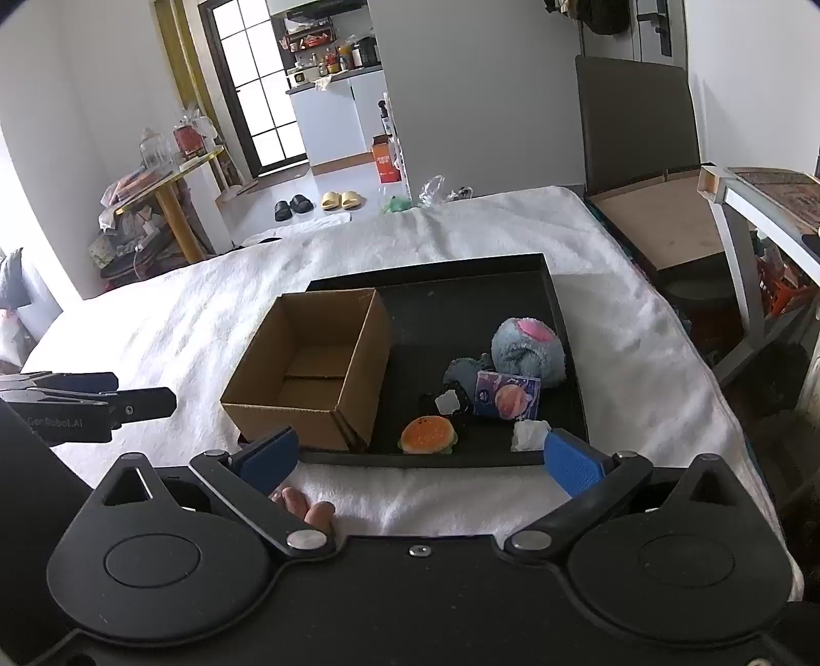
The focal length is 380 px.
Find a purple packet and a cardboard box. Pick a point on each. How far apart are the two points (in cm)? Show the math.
Purple packet: pixel (506, 395), depth ~ 40.5 cm
Cardboard box: pixel (353, 378), depth ~ 39.0 cm
Offset across the image ~ 16.3 cm
Depth offset = 40.5 - 39.0 = 1.5 cm
Total distance = sqrt(offset across the image**2 + depth offset**2) = sqrt(16.3**2 + 1.5**2) = 16.4 cm
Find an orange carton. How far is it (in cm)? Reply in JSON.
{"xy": [385, 162], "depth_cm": 215.9}
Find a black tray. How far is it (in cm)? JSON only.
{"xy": [461, 317], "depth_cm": 55.6}
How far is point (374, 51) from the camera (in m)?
2.281
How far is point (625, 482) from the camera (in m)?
0.071
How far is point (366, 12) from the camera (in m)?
2.163
